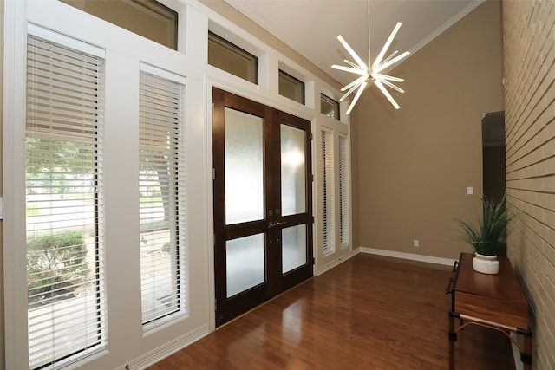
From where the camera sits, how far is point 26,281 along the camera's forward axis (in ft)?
5.00

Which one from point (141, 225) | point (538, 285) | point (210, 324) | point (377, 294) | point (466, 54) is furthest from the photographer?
point (466, 54)

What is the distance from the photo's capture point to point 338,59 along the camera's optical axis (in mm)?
4258

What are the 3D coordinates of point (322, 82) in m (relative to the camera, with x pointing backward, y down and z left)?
(-4.32, -1.64, -0.72)

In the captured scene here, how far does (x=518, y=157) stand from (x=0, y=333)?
12.2 ft

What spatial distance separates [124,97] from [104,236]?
3.27 ft

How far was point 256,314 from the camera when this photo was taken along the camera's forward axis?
291 cm

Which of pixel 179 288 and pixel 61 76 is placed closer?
pixel 61 76

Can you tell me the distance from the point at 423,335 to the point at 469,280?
0.86 m

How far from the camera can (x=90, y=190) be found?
1828 mm

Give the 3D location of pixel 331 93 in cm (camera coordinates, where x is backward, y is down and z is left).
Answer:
(-465, -158, -93)

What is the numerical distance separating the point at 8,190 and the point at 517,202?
3603 mm

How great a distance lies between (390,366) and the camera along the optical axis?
206cm

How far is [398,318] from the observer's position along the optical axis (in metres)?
2.79

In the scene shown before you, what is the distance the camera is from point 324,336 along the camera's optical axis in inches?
97.2

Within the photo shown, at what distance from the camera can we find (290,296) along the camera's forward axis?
11.0ft

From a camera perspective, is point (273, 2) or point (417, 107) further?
point (417, 107)

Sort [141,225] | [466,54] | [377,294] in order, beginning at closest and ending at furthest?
[141,225]
[377,294]
[466,54]

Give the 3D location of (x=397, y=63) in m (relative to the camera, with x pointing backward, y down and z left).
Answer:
(-4.98, -2.24, -2.22)

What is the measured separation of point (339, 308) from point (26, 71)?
3.31m

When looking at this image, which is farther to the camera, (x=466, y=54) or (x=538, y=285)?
(x=466, y=54)

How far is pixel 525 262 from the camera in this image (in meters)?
1.94

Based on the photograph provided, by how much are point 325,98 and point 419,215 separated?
2666 millimetres
